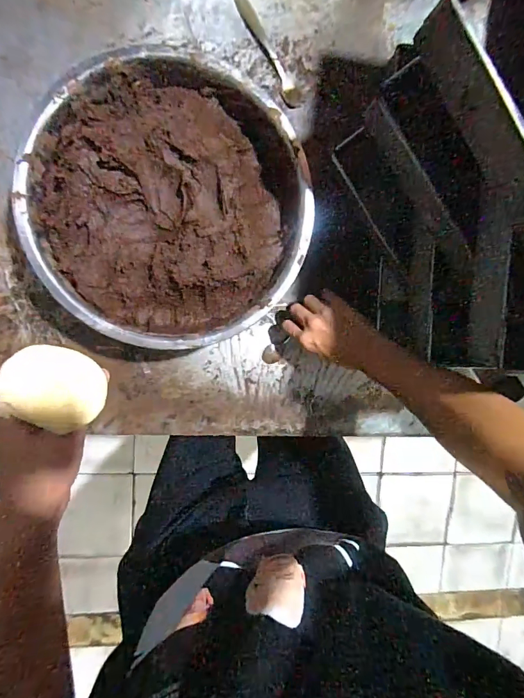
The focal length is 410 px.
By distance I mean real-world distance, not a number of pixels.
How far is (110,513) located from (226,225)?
129.8cm

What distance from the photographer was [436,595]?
1.752 meters

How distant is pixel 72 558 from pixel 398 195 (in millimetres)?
1482

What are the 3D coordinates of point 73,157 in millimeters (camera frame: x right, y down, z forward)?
(-224, -228, 488)

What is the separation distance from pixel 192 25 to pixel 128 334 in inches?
18.92

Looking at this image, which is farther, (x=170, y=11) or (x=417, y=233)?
(x=170, y=11)

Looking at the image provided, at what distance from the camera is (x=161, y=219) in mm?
530

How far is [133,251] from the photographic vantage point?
51.3cm

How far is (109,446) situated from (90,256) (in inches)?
43.75

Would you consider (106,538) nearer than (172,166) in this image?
No

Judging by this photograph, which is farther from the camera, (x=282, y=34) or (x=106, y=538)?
(x=106, y=538)

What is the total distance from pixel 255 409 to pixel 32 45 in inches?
25.01

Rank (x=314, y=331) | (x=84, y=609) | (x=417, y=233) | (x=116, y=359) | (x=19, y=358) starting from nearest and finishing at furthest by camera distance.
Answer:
1. (x=19, y=358)
2. (x=417, y=233)
3. (x=314, y=331)
4. (x=116, y=359)
5. (x=84, y=609)

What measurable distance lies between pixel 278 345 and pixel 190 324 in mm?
157

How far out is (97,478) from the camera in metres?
1.446

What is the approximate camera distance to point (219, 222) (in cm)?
51.8

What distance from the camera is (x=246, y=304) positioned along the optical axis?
574 mm

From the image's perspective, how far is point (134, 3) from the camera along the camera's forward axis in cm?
59.9

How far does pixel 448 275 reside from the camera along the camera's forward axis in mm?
473

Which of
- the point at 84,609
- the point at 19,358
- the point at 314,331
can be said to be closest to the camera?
the point at 19,358

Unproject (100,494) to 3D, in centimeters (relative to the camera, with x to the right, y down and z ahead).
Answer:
(-57.0, 51.2, 144.7)

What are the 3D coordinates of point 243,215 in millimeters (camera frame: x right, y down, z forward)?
(-23, -172, 525)

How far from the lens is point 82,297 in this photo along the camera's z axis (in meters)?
0.513
